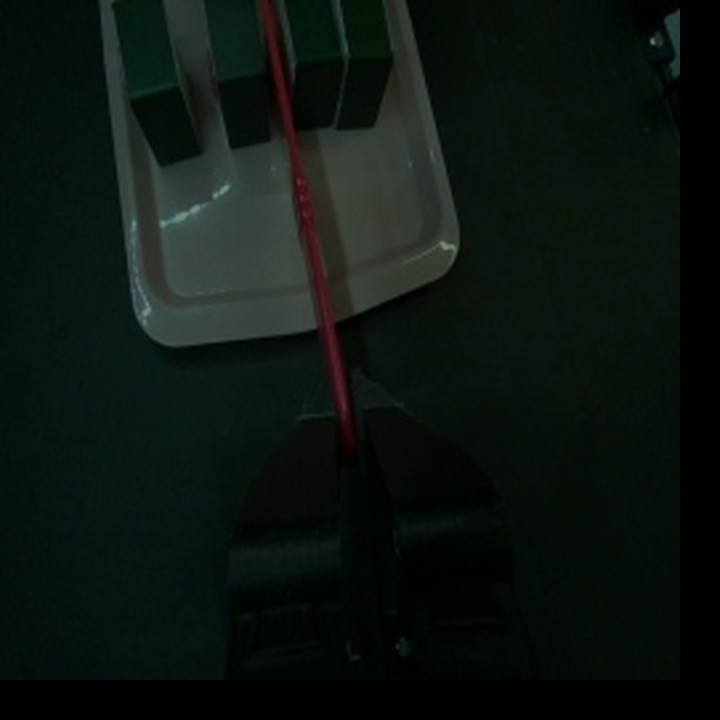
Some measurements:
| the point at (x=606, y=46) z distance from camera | 228mm. |
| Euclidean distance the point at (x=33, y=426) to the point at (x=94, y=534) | 41mm. |
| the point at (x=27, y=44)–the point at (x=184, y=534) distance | 180mm. |
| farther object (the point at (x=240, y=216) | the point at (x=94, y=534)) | The point at (x=240, y=216). |
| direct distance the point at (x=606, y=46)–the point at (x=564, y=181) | 72mm. |
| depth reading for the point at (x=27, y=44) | 187mm. |
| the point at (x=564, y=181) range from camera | 211mm. |
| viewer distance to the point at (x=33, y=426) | 163mm. |
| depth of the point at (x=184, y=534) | 163mm. |
